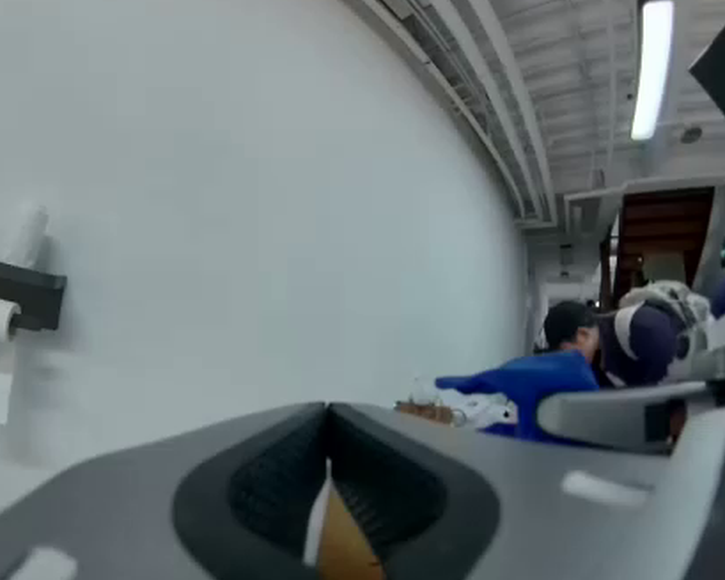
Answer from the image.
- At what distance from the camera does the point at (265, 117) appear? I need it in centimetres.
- The camera is 61.5 cm from the point at (265, 117).
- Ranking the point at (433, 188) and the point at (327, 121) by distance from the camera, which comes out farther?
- My answer is the point at (433, 188).
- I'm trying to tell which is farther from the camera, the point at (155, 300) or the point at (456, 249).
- The point at (456, 249) sits farther back.
